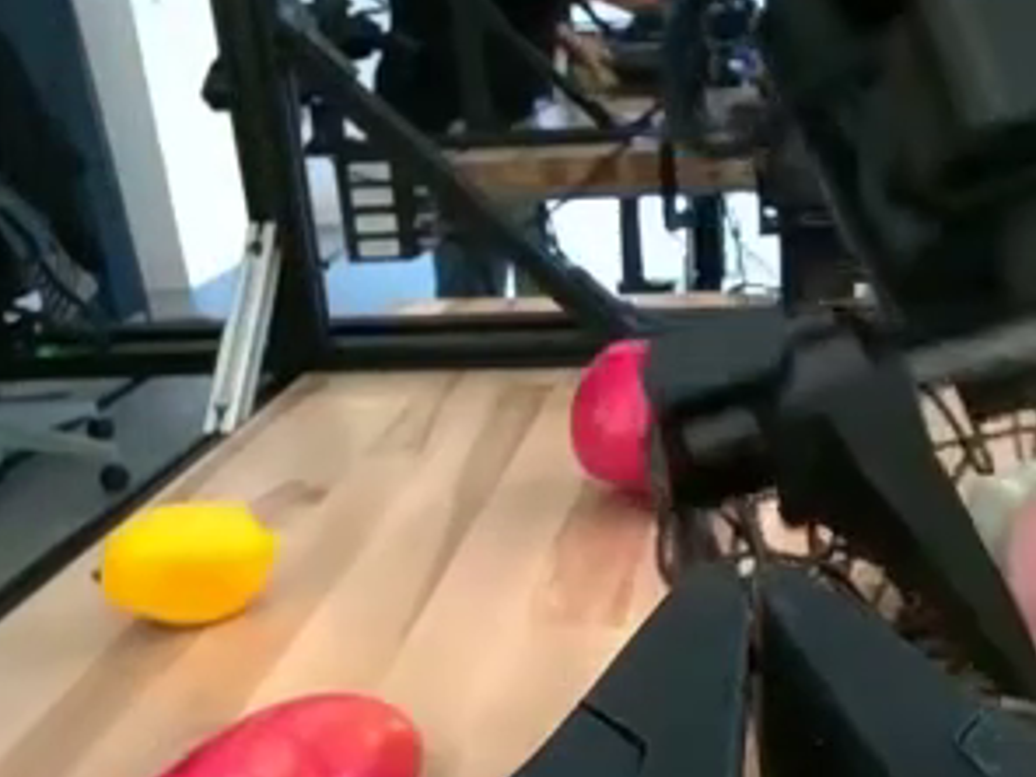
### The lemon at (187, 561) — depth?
46.5 cm

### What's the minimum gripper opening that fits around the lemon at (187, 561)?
6.5 cm

